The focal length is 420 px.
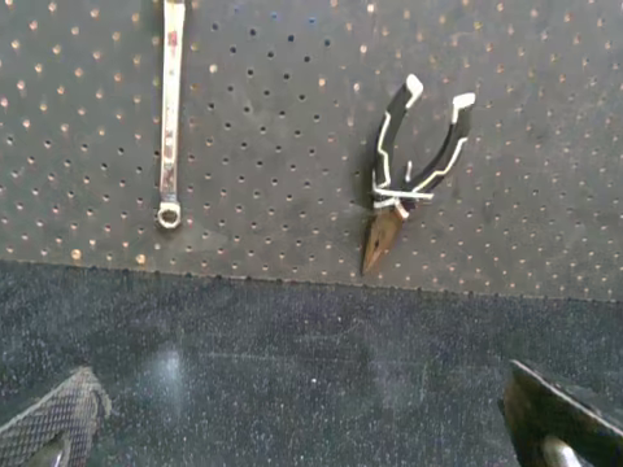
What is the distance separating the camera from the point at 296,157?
324mm

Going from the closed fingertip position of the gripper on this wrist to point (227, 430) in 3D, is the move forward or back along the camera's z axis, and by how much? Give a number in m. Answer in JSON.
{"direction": "forward", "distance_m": 0.146}

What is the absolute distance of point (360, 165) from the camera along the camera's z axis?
13.12 inches

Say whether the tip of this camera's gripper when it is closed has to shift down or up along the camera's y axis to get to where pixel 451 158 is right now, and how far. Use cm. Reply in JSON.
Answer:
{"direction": "up", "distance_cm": 8.7}

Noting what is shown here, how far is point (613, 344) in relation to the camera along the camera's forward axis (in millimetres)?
373

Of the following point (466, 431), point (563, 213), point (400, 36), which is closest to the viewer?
point (466, 431)

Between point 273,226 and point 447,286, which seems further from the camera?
point 447,286

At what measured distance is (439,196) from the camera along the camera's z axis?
0.354 metres

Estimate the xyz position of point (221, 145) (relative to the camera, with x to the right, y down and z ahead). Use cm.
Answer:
(-6.8, -6.6, 31.3)

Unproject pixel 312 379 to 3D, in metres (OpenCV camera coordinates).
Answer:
(0.000, 0.099, 0.284)

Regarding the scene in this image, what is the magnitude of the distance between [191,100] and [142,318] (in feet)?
0.535

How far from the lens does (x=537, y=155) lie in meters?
0.348

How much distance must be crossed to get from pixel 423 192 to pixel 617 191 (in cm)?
19.1

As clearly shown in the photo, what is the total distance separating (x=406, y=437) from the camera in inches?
10.21

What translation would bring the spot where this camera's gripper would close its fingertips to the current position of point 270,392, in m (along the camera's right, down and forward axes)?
(-0.022, 0.067, 0.173)

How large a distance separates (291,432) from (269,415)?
1.7 cm

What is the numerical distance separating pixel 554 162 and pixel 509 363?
0.166 meters

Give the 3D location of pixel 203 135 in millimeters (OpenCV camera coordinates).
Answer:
(-80, -73, 308)

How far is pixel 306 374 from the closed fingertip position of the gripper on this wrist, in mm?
201

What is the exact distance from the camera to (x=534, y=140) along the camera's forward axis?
0.342 meters

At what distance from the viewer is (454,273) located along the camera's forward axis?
390 millimetres

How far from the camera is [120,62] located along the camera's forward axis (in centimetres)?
28.0

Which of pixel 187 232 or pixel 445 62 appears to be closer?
pixel 445 62

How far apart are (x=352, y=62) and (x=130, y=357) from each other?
0.832 feet

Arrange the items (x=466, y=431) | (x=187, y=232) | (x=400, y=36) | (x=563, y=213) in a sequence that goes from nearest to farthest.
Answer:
(x=466, y=431) < (x=400, y=36) < (x=187, y=232) < (x=563, y=213)

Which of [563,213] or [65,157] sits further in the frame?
[563,213]

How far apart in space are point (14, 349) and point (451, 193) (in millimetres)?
340
